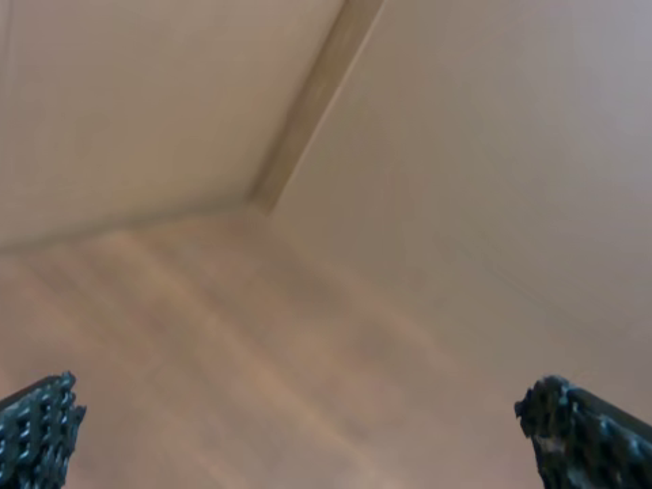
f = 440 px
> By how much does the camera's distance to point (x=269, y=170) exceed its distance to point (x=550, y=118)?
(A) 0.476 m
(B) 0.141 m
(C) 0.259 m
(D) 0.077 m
C
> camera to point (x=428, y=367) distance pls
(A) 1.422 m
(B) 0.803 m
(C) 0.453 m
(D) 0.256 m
B
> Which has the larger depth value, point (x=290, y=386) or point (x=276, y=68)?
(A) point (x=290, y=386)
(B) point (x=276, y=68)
B
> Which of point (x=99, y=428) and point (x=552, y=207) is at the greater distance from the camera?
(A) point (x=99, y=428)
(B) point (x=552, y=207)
B
